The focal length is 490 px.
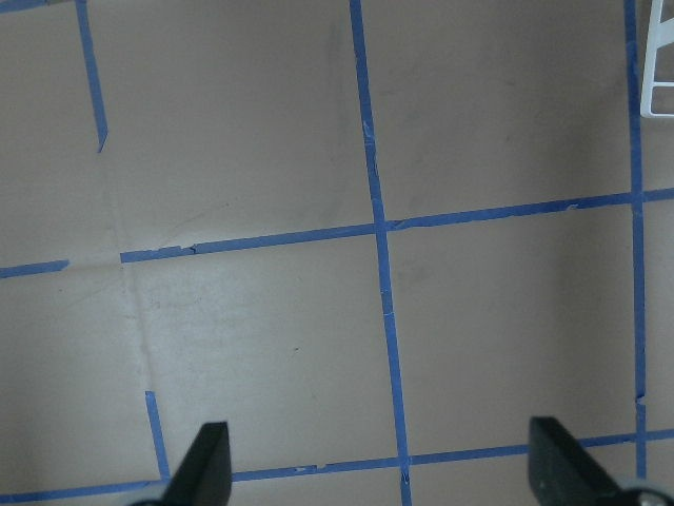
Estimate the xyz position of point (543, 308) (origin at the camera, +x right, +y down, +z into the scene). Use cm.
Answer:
(19.6, 5.3, 46.9)

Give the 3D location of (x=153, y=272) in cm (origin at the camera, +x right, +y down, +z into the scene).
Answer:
(-18.0, 1.9, 47.4)

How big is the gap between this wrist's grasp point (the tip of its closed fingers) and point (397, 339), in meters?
0.322

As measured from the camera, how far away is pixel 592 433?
1.598 feet

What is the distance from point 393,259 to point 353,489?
0.794 ft

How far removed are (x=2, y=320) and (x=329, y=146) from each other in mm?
367

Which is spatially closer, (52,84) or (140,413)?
(52,84)

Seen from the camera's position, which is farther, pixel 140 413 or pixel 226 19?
pixel 140 413

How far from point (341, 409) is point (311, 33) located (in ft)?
1.172

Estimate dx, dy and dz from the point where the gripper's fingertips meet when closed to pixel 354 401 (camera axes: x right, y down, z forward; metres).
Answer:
(0.003, 0.090, 0.328)

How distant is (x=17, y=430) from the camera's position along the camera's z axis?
0.503 m

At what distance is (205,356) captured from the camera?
485 mm

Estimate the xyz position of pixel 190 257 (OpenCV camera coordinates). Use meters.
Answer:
(-0.143, 0.004, 0.471)

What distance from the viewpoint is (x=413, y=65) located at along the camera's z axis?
0.439m

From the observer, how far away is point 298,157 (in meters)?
0.454

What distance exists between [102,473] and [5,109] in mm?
373

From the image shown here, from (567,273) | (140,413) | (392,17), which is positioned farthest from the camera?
(140,413)

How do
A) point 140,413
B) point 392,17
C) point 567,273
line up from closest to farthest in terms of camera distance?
point 392,17 → point 567,273 → point 140,413

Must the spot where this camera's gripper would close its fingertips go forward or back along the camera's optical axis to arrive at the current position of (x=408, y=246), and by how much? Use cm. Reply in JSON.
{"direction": "forward", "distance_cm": 30.4}

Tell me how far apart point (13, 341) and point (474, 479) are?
485 millimetres

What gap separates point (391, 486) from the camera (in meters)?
0.501

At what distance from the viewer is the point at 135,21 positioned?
1.439 ft

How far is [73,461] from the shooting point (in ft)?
1.660

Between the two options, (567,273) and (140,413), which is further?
(140,413)

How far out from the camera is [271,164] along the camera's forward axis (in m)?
0.455

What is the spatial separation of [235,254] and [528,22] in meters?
0.338

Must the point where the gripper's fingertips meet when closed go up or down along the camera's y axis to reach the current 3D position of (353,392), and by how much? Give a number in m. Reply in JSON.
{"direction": "down", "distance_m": 0.081}
